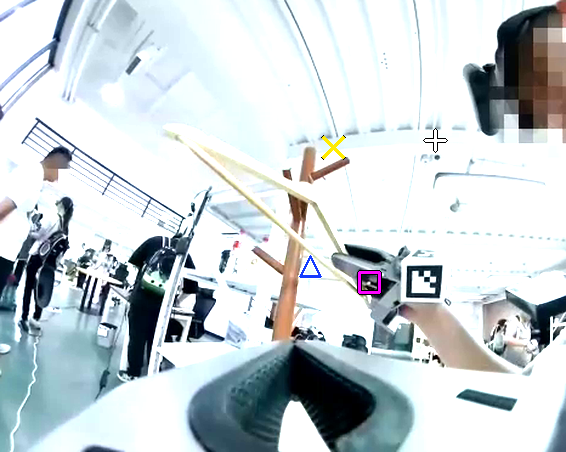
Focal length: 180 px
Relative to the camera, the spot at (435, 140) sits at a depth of 119.4 centimeters.
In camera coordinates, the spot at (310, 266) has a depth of 197.3 centimeters.
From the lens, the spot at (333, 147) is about 157.9 centimeters away.
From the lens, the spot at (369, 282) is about 28.5 centimeters away.
